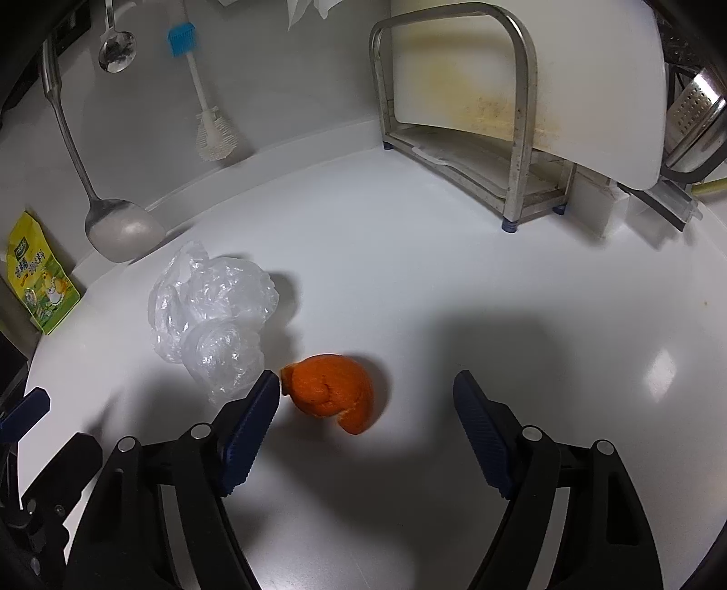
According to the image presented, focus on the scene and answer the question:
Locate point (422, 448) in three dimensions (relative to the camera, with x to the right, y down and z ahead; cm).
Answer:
(2.4, 5.9, 10.7)

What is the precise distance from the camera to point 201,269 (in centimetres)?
14.4

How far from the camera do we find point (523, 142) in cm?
12.9

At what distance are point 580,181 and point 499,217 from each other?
86 millimetres

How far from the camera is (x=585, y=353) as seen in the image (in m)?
0.117

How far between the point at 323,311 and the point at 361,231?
0.077 m

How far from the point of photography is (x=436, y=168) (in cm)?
23.5

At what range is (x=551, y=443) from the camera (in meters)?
0.063

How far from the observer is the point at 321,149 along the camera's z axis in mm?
298

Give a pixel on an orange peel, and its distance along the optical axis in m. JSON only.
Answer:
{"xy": [334, 390], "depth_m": 0.105}

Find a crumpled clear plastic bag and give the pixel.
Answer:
(211, 318)

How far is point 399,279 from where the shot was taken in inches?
6.65

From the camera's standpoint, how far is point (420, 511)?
0.294 ft

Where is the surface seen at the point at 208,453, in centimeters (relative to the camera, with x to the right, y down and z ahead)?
(-4.6, 4.2, 6.4)

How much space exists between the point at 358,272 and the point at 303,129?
0.225 meters

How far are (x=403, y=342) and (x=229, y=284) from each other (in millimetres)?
96

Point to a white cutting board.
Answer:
(595, 83)

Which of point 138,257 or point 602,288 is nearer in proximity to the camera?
point 602,288

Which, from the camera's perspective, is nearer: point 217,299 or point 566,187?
point 217,299

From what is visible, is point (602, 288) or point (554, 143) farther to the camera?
point (602, 288)
